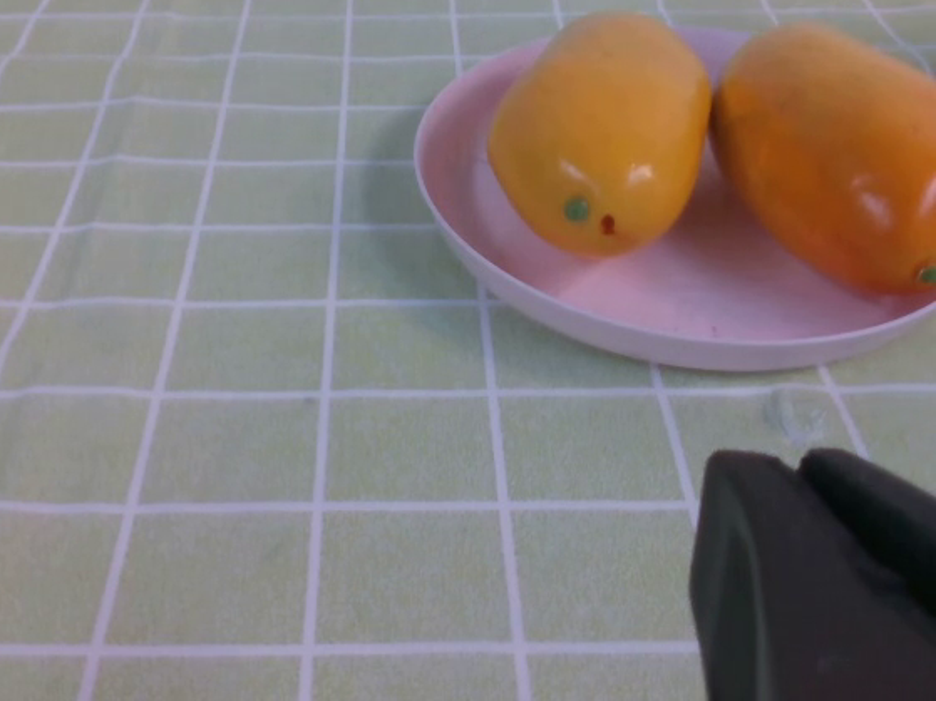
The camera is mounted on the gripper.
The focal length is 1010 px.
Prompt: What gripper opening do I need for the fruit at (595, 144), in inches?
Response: 2.6 inches

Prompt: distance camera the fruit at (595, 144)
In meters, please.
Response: 0.290 meters

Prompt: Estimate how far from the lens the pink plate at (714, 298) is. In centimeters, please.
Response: 31.9 centimeters

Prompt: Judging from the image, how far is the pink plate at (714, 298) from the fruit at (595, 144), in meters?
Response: 0.068 meters

